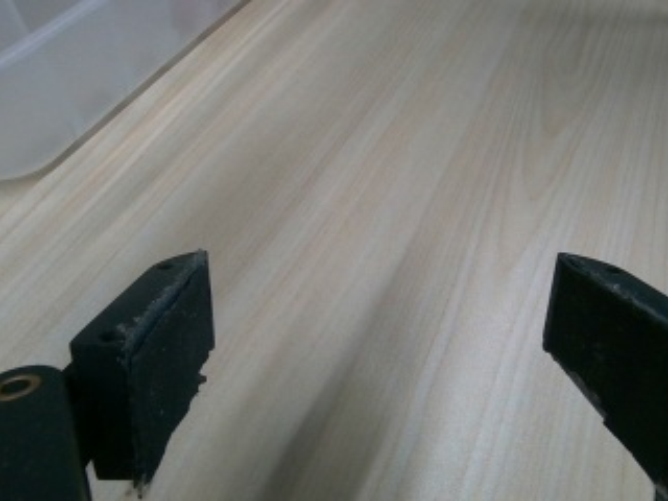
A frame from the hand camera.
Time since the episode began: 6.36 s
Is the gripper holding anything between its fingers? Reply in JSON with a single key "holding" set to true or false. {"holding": false}
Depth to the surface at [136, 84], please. Approximately 165 millimetres
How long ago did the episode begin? The episode began 6.36 s ago.
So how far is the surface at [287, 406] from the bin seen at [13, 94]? Approximately 112 millimetres
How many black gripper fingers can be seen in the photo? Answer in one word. Two
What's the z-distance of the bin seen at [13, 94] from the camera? Approximately 117 millimetres
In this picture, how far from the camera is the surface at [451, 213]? Approximately 178 millimetres
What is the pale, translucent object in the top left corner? A plastic container
